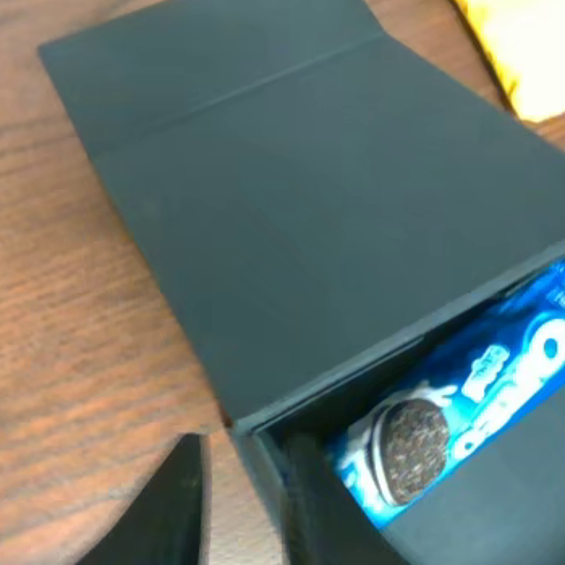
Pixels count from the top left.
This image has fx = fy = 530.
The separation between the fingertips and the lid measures 18 centimetres.
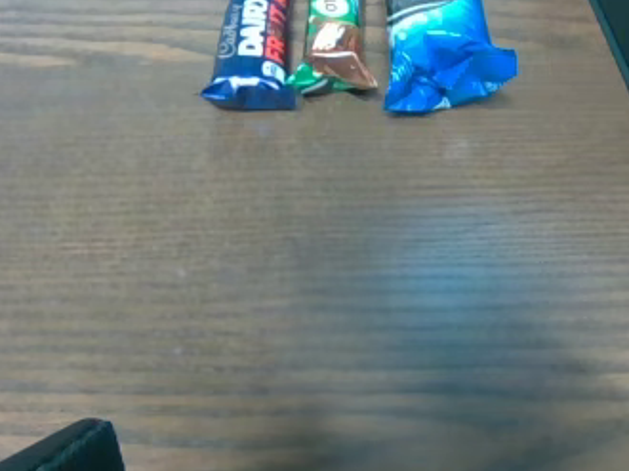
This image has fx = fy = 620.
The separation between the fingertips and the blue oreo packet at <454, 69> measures 19 centimetres.
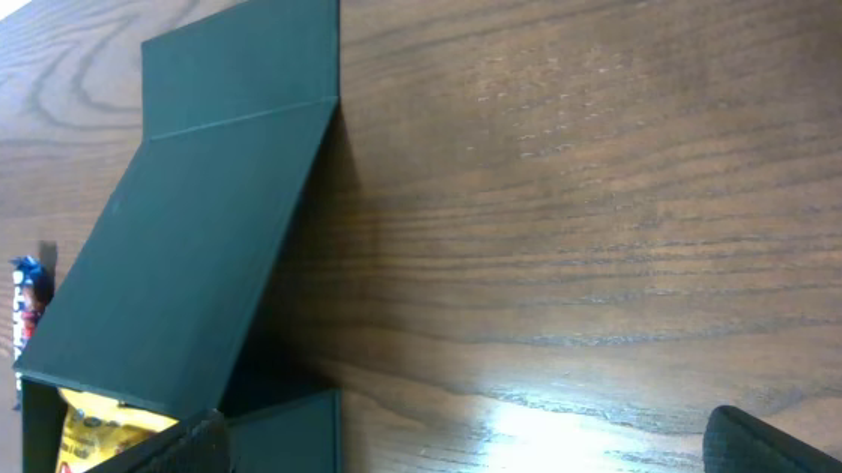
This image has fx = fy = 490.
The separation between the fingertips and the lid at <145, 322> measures 24 centimetres.
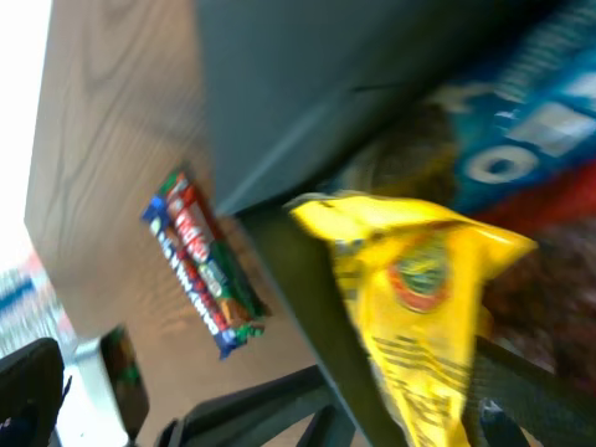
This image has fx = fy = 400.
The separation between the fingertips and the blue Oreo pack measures 11 centimetres.
